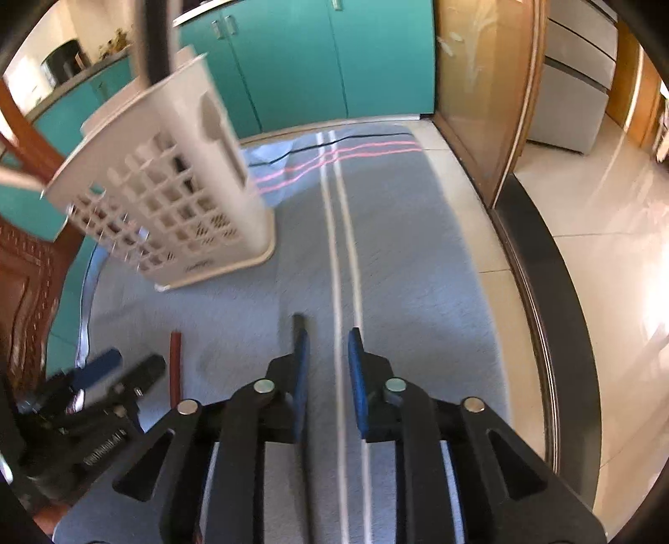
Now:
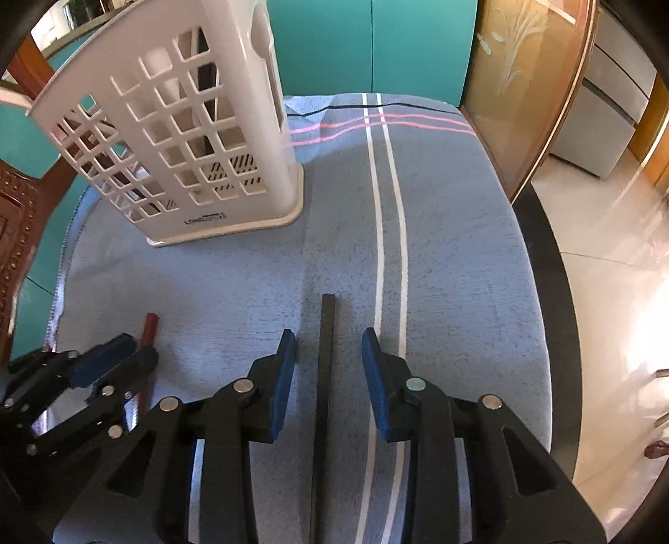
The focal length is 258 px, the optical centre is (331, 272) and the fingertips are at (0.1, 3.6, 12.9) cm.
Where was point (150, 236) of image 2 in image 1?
[158, 283]
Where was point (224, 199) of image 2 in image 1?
[210, 249]
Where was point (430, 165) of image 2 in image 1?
[377, 190]
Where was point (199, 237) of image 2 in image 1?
[197, 280]
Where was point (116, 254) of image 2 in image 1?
[130, 301]
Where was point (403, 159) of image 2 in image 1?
[353, 190]
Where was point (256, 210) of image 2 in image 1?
[237, 253]
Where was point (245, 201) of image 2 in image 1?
[226, 249]
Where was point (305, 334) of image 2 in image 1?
[281, 348]
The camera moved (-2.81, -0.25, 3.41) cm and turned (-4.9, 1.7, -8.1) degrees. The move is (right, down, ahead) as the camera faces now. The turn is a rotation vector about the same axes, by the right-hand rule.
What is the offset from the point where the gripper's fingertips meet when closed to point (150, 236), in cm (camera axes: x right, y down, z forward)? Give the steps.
Match in image 1: (158, 283)
Lens distortion: too large to triangulate
Estimated depth ≈ 15.5 cm
Right of the camera ≈ -13.4 cm
Down from the camera ≈ -2.6 cm
Offset = (right, down, depth) - fingertips = (-13.4, -2.6, 15.5) - (0.1, 3.6, 12.9) = (-13.5, -6.2, 2.6) cm
Is that point where the fingertips would close? no
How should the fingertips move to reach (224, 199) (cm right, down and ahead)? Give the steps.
Match in image 1: (210, 249)
Lens distortion: too large to triangulate
Estimated depth ≈ 13.7 cm
Right of the camera ≈ -6.3 cm
Down from the camera ≈ -4.3 cm
Offset = (right, down, depth) - fingertips = (-6.3, -4.3, 13.7) - (0.1, 3.6, 12.9) = (-6.4, -7.9, 0.8) cm
Is that point where the fingertips would close? no
